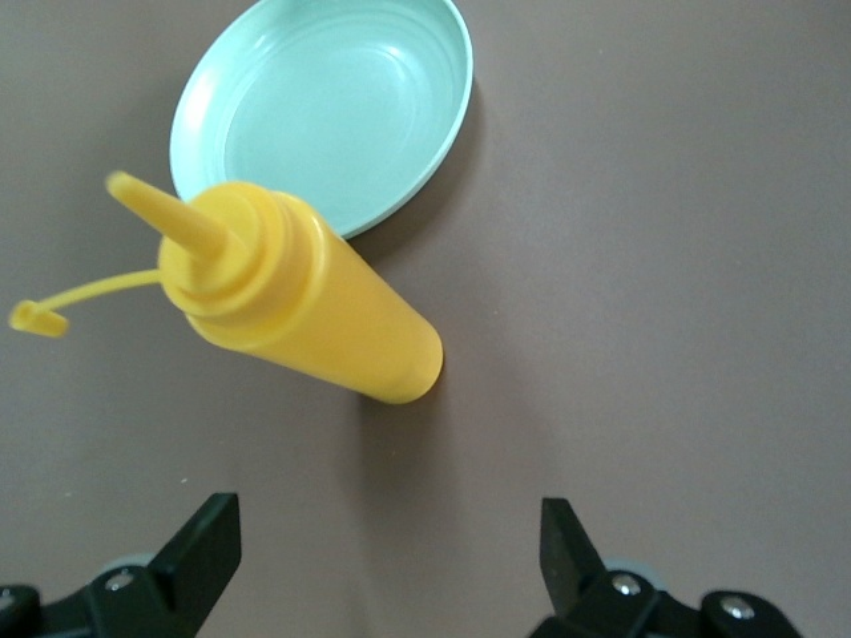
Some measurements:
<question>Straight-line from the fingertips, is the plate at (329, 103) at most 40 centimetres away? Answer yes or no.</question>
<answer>yes</answer>
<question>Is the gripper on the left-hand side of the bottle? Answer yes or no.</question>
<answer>no</answer>
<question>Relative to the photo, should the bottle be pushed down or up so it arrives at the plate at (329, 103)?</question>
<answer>up</answer>
